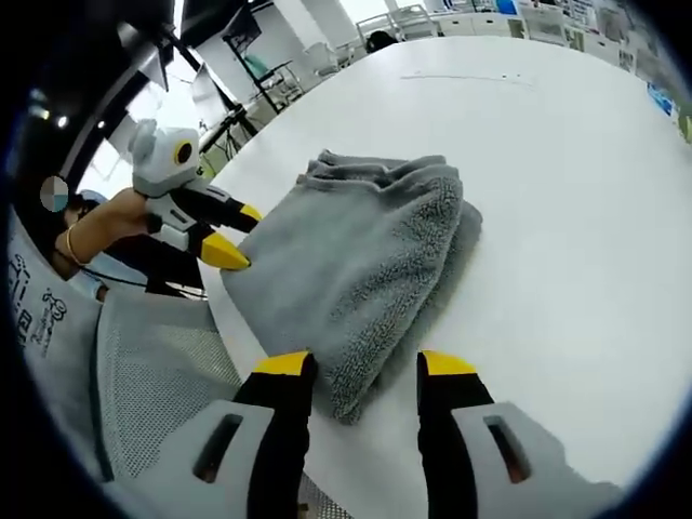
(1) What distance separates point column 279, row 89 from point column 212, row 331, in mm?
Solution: 2418 millimeters
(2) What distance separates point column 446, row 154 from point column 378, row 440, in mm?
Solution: 264 millimeters
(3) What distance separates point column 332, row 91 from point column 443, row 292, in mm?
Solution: 643 millimeters
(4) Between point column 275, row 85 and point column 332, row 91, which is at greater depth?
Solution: Point column 275, row 85
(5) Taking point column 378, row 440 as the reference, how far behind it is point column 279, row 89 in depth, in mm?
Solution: 1678 millimeters
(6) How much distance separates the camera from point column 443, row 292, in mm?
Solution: 150 millimeters
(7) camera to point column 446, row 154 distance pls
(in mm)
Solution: 216 millimeters
